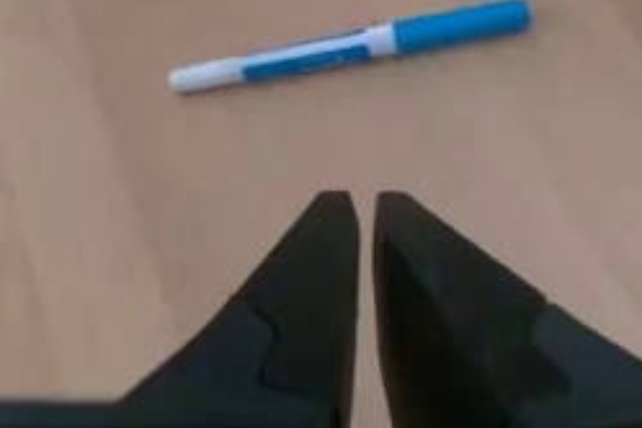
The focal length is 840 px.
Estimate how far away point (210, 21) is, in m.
0.34
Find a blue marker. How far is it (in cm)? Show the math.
Pixel: (447, 29)
Edge pixels: (171, 81), (530, 13)
Size in the image = √((530 - 171)² + (81 - 13)²) = 365 px
Actual size ≈ 13.6 cm
Depth = focal length · actual size / size in the image = 840 · 13.6 / 365 = 31.3 cm
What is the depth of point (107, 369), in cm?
29.7
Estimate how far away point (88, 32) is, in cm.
35.9
